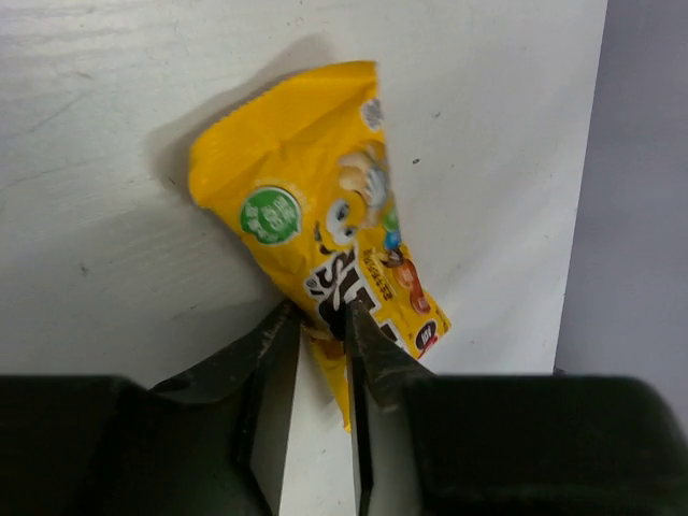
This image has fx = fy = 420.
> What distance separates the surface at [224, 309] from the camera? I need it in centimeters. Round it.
Approx. 13 cm.
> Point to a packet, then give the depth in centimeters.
[323, 205], 12 cm
